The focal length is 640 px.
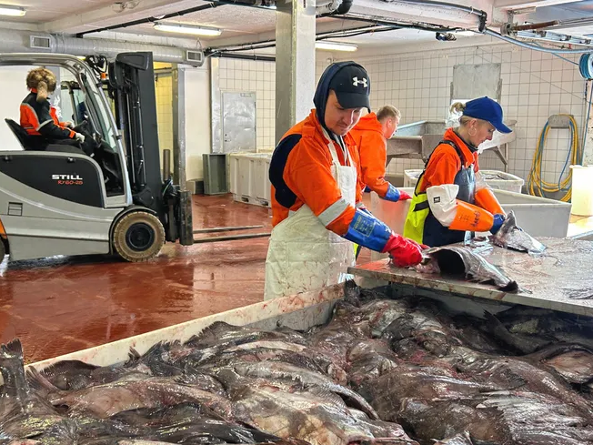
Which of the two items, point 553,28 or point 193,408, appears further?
point 553,28

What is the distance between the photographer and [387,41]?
13.3 m

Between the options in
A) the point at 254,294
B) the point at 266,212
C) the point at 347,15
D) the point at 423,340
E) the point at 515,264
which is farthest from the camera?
the point at 266,212

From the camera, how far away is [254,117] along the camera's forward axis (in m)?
14.8

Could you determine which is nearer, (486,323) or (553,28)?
(486,323)

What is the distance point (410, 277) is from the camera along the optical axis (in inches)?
120

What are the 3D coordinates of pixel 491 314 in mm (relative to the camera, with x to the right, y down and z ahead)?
(889, 420, 2957)

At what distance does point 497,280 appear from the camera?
2808 mm

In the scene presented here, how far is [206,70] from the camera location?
13.9 meters

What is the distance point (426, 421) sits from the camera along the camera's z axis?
2128 millimetres

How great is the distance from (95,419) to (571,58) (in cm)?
1165

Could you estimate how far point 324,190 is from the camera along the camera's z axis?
3.13m

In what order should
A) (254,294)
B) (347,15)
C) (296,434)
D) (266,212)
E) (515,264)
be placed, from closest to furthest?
(296,434) → (515,264) → (254,294) → (347,15) → (266,212)

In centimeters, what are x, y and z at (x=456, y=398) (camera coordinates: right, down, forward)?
(55, 61, 223)

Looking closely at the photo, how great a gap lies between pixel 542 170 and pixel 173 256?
757 centimetres

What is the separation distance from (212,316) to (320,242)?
0.90 meters

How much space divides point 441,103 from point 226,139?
4758mm

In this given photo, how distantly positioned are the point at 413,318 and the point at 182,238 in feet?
17.5

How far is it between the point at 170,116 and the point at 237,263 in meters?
7.75

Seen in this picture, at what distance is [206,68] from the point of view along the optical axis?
13866 millimetres

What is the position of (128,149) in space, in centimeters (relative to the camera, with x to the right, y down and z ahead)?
(-199, -86, 745)

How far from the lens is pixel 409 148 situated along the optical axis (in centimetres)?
1153

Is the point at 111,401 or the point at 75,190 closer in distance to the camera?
the point at 111,401
